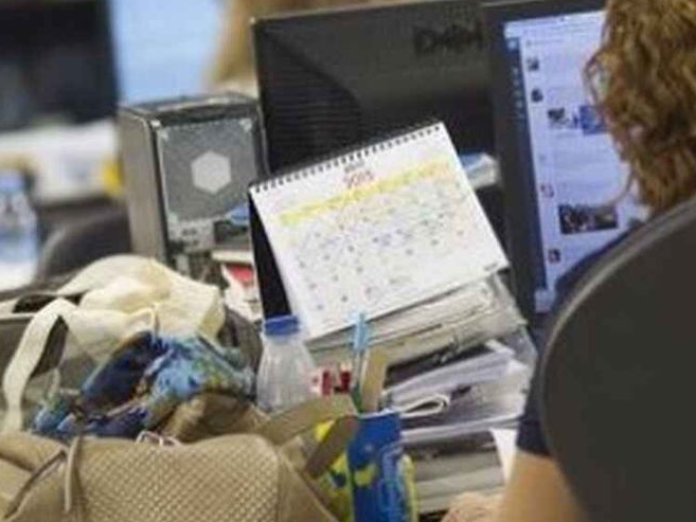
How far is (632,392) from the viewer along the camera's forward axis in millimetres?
3982

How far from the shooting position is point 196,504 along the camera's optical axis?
177 inches

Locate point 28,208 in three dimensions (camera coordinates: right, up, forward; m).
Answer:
(-0.56, 0.09, 8.74)

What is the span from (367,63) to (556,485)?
1.43 metres

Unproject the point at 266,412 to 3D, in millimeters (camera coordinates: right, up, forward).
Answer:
(-80, -149, 4865)

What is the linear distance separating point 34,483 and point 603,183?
101cm

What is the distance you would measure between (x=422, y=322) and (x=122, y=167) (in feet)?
4.11

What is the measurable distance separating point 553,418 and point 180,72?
5.67 metres

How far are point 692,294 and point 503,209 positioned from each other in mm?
1473

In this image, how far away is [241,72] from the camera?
324 inches

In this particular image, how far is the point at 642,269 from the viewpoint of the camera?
3.94 metres

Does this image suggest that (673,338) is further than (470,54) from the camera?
No

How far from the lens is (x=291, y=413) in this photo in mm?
4728

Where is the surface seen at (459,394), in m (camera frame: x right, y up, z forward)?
(0.11, -0.13, 4.95)

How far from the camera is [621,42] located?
14.5ft

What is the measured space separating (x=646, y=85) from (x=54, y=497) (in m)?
0.66

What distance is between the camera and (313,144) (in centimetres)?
550

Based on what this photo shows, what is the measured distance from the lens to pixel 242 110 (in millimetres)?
5511

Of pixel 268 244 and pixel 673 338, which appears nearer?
pixel 673 338

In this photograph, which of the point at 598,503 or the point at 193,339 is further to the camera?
the point at 193,339

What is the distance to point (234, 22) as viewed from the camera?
27.5 ft
